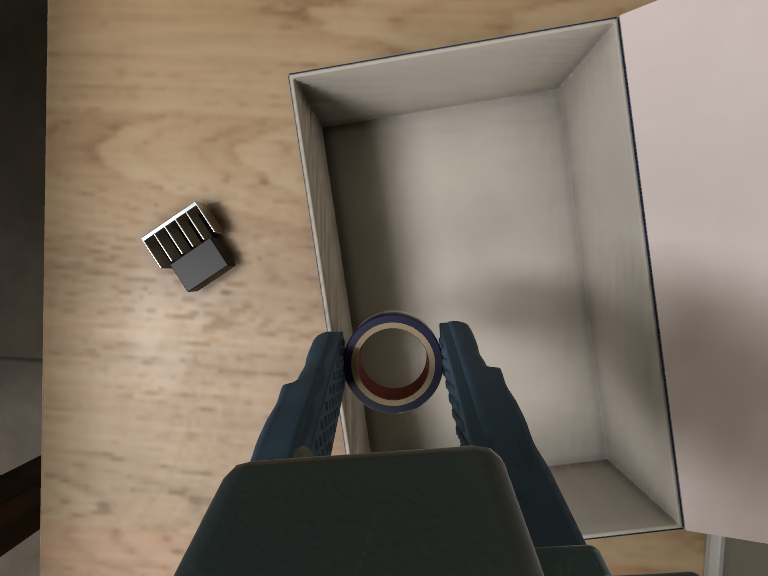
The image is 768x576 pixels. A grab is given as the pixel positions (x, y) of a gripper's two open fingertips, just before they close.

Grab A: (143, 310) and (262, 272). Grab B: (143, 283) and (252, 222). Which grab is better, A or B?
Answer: B

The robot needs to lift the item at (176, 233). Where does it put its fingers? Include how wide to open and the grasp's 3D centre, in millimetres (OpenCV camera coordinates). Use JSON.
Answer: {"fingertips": [[155, 278], [238, 221]], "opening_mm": 63, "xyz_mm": [-115, -23, 265]}

